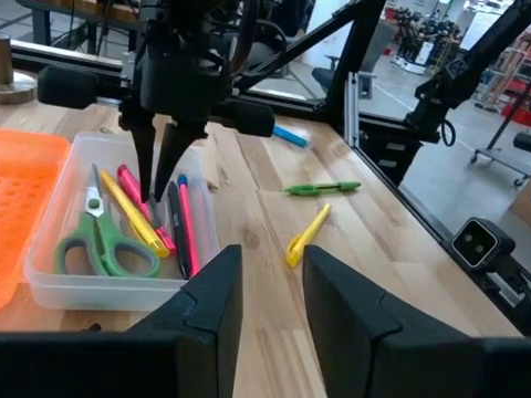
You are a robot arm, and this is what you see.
1. In the camera image, if the gripper moves a little to the right, is it moving away from or toward the yellow marker located at 147,236?
away from
2. With x increasing toward the image's left edge, which of the green-handled scissors or the pink marker located at 181,177 has the smaller x?
the pink marker
3. If each object's y is its pixel distance from the top edge of the image, which is nearer zero, the pink marker located at 181,177 or the green-handled scissors?
the pink marker
4. Compared with the pink marker located at 181,177, which side edge of the frame is the green-handled scissors farther from, left or right?
right
